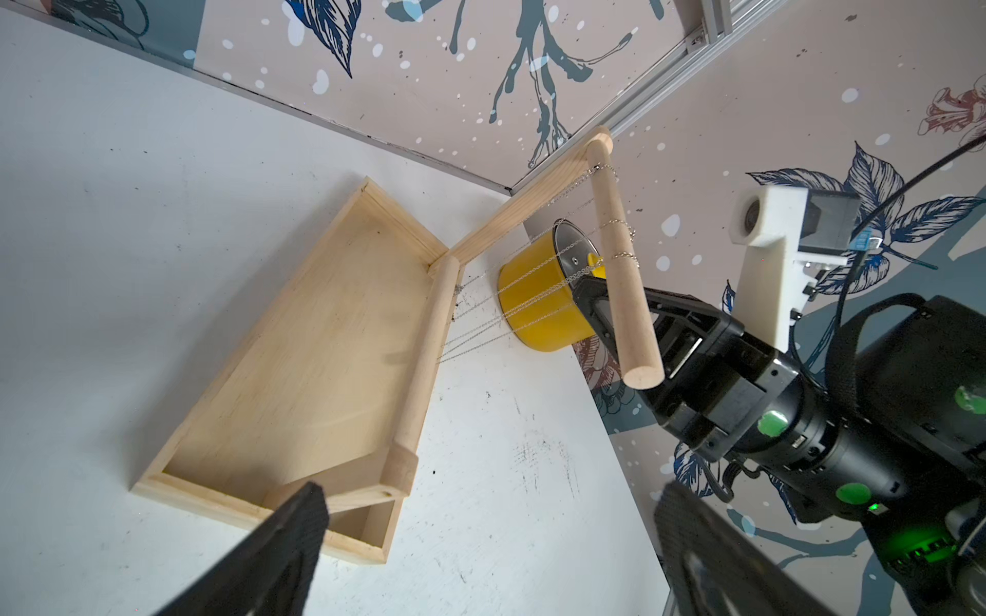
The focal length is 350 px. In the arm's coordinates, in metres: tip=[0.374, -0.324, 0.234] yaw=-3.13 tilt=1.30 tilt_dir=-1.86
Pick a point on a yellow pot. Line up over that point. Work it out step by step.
Yellow pot: pixel (542, 332)
Going straight down, the gripper lands at: (235, 561)
Offset right in the image ≈ 0.273 m
Offset up in the image ≈ 0.269 m
Image right, in the arm's axes = (cos(yaw), sin(yaw)) = (cos(-3.13), sin(-3.13)) = (-1.000, -0.012)
Image up, in the arm's axes = (-sin(yaw), cos(yaw)) = (0.012, -1.000)
Move = offset right × image right + offset up × image up = 0.273 × (-1.000, -0.012) + 0.269 × (0.012, -1.000) = (-0.270, -0.272) m
New position = tip + move = (0.374, -0.324) + (-0.270, -0.272) = (0.104, -0.596) m
Distance to move = √((-0.270)² + (-0.272)²) = 0.383 m
Lined up to begin with (within 0.02 m)? 0.383 ≥ 0.02, so no
